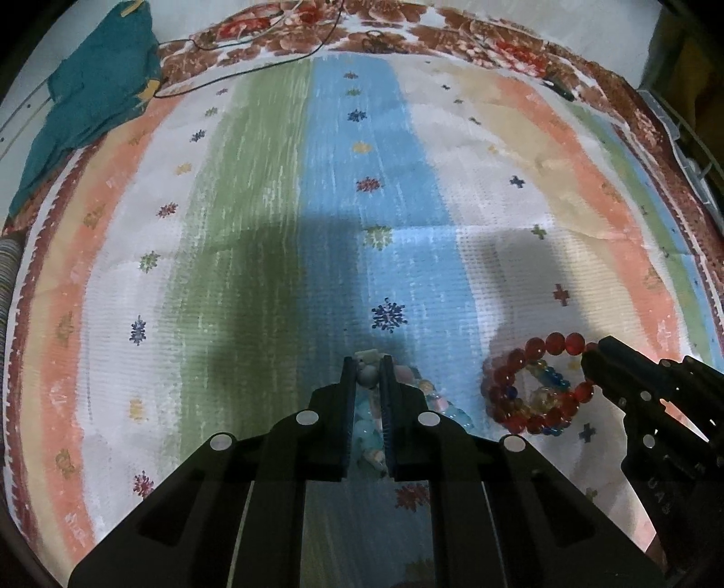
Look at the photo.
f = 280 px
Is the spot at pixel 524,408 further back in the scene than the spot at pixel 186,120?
nope
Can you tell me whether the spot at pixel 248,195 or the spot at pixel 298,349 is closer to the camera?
the spot at pixel 298,349
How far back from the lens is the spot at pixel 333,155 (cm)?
23.1cm
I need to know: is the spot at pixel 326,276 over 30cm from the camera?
nope
